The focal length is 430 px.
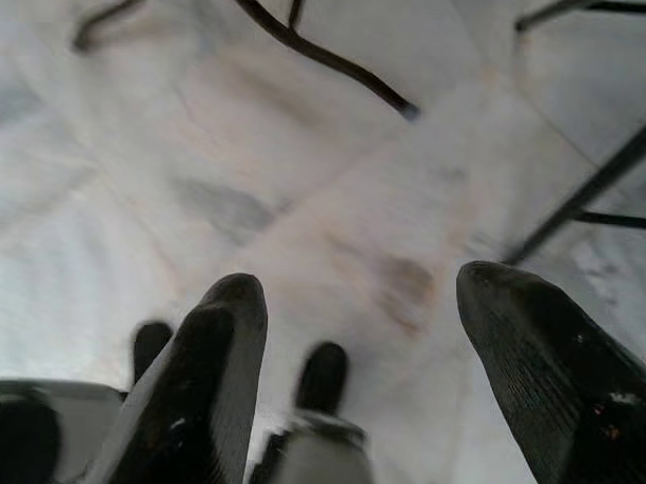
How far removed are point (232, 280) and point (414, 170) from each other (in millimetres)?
638

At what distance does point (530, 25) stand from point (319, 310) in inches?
26.36

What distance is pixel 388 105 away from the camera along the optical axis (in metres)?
0.756

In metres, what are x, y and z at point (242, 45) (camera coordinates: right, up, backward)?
(-0.154, 0.377, -0.810)

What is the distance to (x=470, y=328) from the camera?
0.099m

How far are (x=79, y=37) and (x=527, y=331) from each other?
0.947 meters

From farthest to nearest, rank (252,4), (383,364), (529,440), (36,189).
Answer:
1. (36,189)
2. (383,364)
3. (252,4)
4. (529,440)

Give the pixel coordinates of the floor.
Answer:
(300, 177)

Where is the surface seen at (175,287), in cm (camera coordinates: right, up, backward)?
(-23.8, -7.4, -68.4)

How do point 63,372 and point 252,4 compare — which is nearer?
point 252,4

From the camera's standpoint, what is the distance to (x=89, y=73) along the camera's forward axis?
81.6 centimetres

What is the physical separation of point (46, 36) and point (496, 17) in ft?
2.934

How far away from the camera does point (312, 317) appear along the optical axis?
66.6 cm

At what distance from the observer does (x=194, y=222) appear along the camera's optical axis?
70.4 cm

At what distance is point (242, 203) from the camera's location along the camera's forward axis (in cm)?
70.7

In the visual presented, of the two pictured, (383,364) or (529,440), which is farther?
(383,364)

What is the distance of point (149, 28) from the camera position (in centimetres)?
82.6

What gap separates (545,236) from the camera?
53.7 cm
